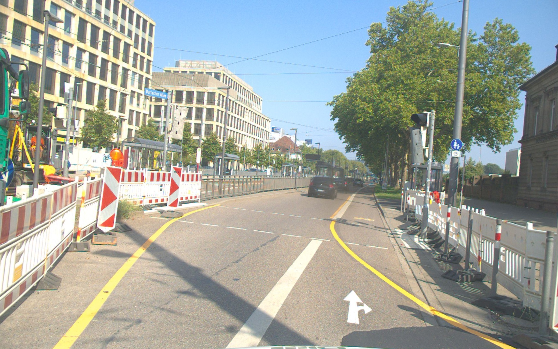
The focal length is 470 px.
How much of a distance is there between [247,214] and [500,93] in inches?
1426

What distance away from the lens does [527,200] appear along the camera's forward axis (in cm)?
3678

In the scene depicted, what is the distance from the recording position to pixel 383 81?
4102 centimetres

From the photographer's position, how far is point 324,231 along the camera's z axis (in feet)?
37.2

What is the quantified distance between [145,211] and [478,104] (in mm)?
39592

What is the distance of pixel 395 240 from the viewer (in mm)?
10982

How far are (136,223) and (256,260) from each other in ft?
11.9

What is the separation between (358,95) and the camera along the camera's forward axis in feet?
133

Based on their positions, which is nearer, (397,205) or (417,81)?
(397,205)

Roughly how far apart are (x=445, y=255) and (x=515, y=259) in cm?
277

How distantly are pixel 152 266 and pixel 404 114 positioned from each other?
33.9 metres

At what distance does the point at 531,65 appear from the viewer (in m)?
41.9

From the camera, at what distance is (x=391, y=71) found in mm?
40996

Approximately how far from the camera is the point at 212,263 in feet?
21.8

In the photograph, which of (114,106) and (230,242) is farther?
(114,106)

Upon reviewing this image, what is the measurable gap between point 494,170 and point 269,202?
3759 cm

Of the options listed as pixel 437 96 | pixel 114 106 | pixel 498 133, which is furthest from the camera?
pixel 114 106

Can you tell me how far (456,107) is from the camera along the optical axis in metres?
40.2

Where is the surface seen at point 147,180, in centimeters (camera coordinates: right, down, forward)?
(-380, 23, 1315)

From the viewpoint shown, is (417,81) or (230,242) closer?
(230,242)

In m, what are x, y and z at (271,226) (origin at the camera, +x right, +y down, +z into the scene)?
(-0.30, 1.23, 11.08)

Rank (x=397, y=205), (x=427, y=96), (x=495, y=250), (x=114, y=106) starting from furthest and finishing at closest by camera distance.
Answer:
1. (x=114, y=106)
2. (x=427, y=96)
3. (x=397, y=205)
4. (x=495, y=250)

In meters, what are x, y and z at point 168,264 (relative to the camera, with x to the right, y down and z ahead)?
(-1.58, 1.21, 6.41)
